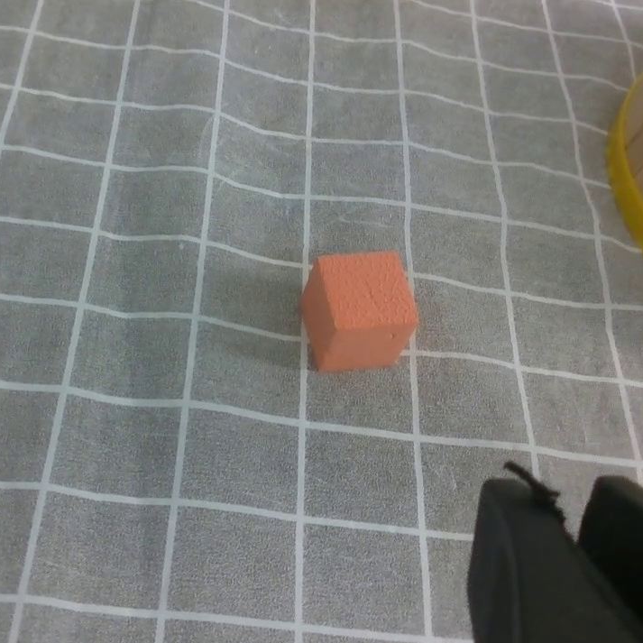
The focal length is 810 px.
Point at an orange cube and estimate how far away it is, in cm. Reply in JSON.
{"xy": [358, 305], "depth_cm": 31.9}
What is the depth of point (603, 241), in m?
0.402
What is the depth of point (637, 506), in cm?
10.5
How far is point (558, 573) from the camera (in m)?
0.092
